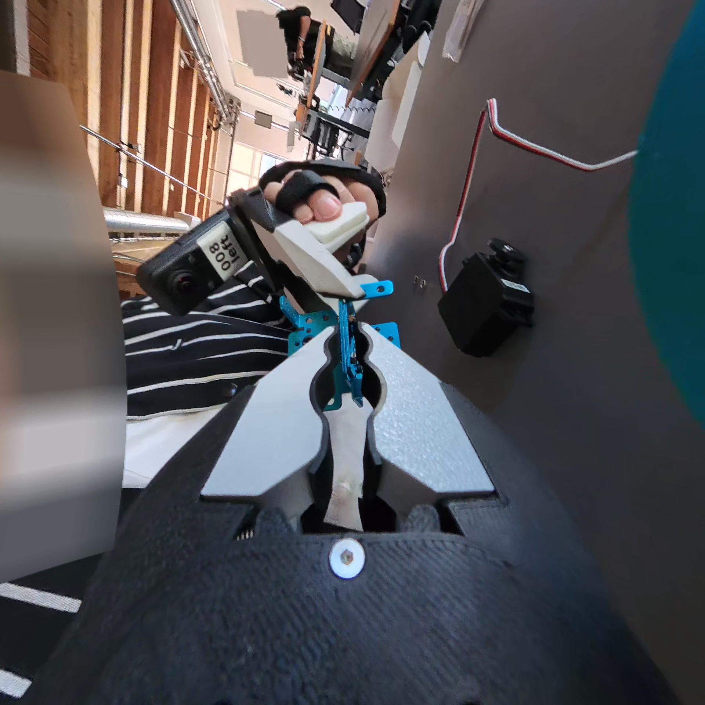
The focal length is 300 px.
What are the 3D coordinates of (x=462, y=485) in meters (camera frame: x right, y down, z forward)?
(0.024, 0.030, 0.065)

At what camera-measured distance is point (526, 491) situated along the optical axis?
6.4cm

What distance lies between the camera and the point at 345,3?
151.84 inches

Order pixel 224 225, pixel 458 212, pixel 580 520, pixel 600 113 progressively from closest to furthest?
pixel 580 520, pixel 600 113, pixel 458 212, pixel 224 225

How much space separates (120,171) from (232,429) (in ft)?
17.209

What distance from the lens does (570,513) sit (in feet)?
0.367

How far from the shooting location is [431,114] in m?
0.289

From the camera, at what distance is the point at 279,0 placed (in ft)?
14.565

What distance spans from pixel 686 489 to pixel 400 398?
8.5 centimetres

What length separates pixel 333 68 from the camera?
324.0 cm

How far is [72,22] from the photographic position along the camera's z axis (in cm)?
276.1

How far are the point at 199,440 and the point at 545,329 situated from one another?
144mm

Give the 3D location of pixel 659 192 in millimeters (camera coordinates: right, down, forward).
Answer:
(45, -23, 43)

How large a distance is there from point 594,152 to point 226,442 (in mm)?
183

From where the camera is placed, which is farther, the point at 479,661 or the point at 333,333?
the point at 333,333

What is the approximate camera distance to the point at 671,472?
0.289 feet

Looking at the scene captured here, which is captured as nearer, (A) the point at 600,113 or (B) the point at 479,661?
(B) the point at 479,661
